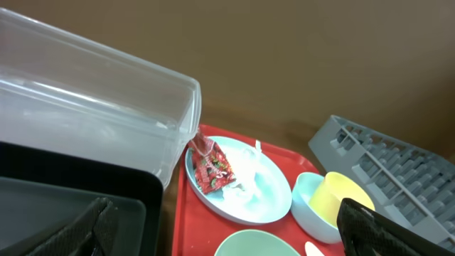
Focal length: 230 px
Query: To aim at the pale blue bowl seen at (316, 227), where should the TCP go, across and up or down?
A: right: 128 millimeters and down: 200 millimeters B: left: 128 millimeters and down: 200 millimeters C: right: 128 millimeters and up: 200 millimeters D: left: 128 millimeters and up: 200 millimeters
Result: A
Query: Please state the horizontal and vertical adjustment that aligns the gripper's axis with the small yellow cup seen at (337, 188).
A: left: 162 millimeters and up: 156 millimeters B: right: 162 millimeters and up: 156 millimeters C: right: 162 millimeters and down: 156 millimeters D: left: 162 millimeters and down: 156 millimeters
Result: C
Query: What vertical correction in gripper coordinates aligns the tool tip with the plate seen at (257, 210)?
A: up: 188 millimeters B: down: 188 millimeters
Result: B
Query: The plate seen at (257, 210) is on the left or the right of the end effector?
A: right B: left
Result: A
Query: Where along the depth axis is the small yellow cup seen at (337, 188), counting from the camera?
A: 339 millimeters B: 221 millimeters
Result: A
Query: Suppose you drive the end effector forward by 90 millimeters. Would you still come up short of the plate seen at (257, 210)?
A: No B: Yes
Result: B
